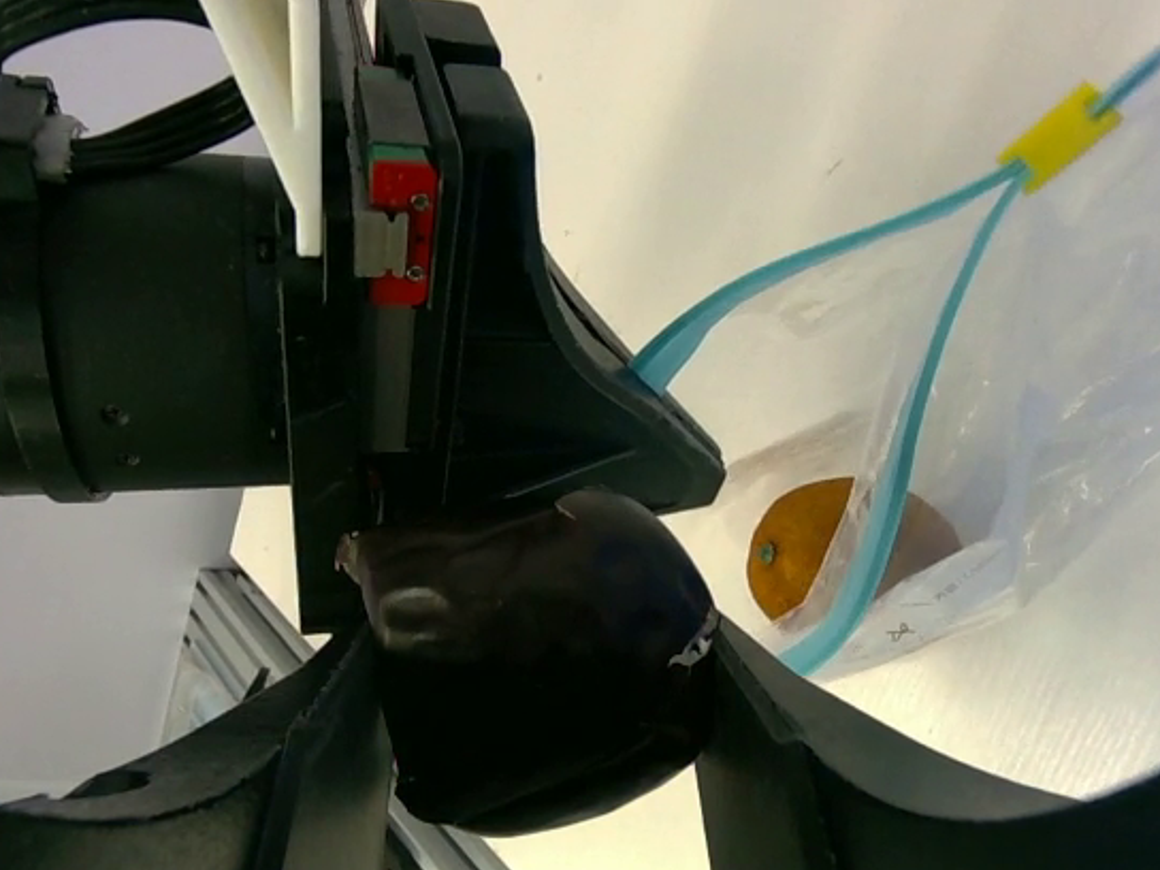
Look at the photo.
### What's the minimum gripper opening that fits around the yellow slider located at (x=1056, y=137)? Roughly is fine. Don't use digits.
two centimetres

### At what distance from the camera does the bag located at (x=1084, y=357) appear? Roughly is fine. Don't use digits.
twenty-eight centimetres

